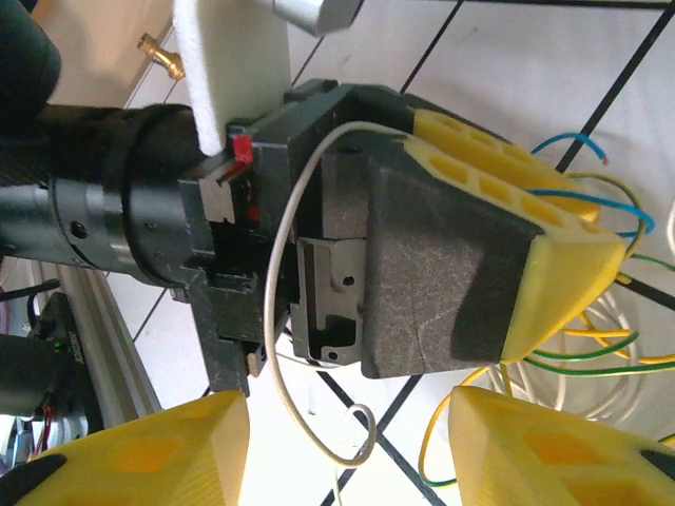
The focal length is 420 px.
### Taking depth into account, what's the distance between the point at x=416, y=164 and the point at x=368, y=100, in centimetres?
Roughly 4.8cm

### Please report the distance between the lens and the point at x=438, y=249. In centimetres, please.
Roughly 8.7cm

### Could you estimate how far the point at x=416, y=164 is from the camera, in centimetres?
Roughly 8.6cm

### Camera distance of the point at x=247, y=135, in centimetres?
Roughly 9.2cm

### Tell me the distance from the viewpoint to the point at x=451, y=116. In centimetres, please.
Roughly 13.5cm

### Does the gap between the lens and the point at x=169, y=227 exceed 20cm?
No

